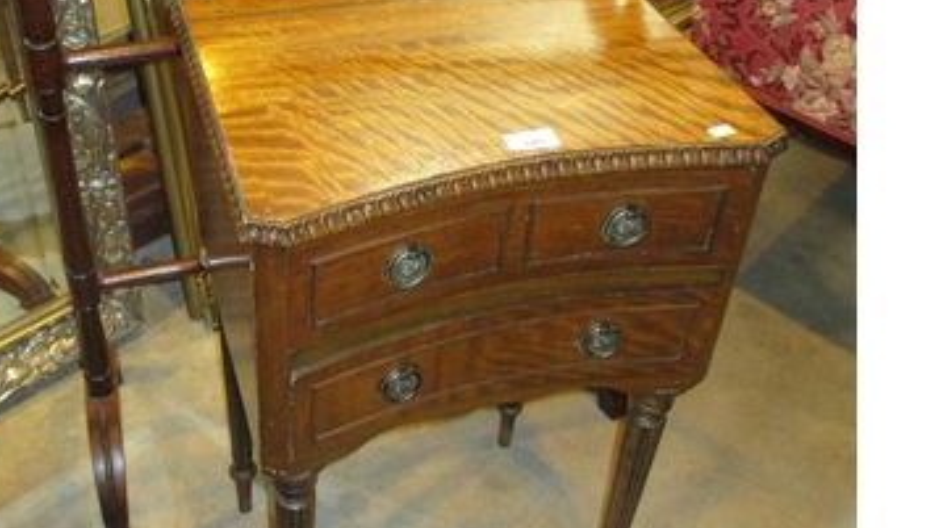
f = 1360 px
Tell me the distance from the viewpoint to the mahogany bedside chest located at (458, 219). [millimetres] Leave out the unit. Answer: 1105
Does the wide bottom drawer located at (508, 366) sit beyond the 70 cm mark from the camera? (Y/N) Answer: Y
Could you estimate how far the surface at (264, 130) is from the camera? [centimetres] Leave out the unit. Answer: 112.3
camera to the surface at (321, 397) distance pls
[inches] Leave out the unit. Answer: 45.0
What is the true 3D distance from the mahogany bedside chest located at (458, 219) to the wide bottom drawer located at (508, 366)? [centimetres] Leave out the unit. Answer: 18.7
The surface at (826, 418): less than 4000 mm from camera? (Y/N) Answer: Y
